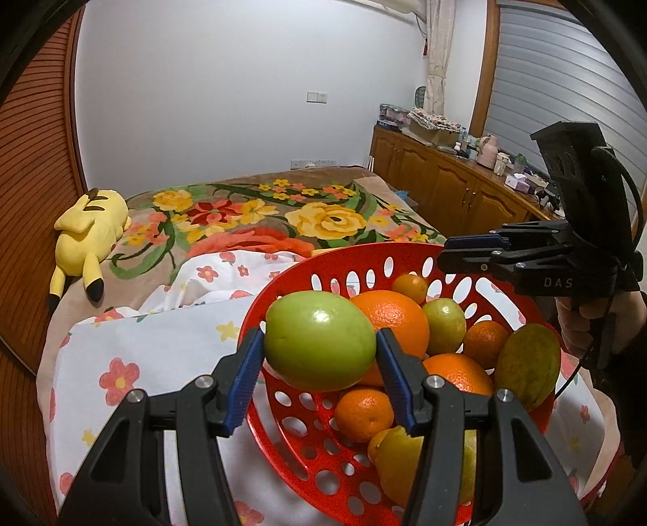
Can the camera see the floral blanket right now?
Yes
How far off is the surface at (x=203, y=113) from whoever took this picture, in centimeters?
139.8 cm
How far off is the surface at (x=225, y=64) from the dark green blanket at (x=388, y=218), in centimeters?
This photo doesn't show any dark green blanket.
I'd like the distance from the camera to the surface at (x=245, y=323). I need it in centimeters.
13.2 cm
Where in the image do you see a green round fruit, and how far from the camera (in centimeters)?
(x=320, y=340), 10.2 cm
